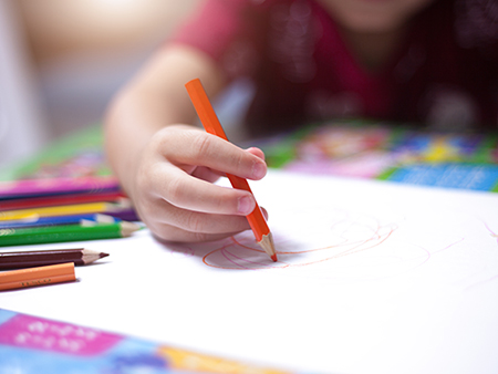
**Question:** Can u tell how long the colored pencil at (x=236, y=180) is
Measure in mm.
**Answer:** roughly 105 mm

